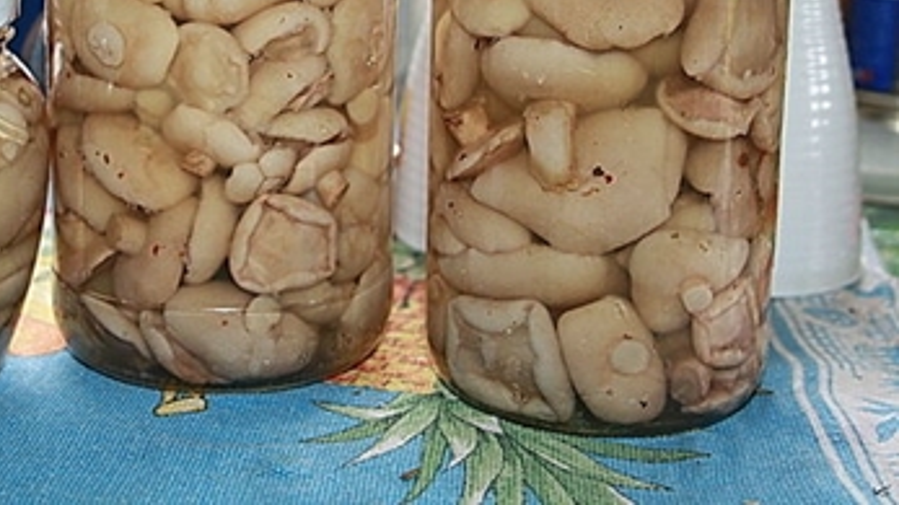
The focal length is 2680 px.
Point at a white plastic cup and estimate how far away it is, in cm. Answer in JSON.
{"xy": [817, 143], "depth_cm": 82.0}
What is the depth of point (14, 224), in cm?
70.6
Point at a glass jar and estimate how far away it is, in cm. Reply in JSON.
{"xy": [610, 102], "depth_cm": 67.8}
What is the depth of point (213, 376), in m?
0.716
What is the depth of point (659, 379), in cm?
68.7
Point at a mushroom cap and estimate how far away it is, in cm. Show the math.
Pixel: (602, 187)
Opposite edges: (506, 213), (685, 151)
Apparent size = sqrt((685 - 506)^2 + (213 - 151)^2) = 189 px
Actual size: about 4.8 cm
Depth = focal length * actual size / apparent size = 2680 * 4.8 / 189 = 68.1 cm
